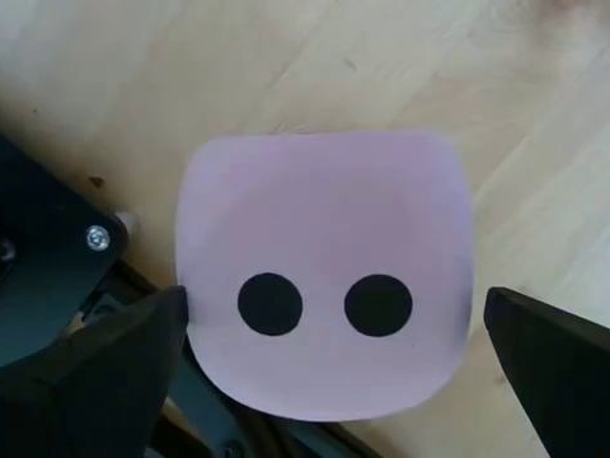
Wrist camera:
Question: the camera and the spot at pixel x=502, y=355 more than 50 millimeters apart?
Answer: yep

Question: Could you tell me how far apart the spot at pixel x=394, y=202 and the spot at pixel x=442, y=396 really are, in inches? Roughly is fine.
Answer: 6 inches

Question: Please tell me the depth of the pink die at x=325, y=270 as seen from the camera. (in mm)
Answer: 109 millimeters

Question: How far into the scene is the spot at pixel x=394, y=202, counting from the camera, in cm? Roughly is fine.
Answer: 11 centimeters

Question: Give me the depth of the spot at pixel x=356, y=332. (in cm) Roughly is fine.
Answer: 11 centimeters

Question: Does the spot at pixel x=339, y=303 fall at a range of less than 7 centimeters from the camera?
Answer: nope

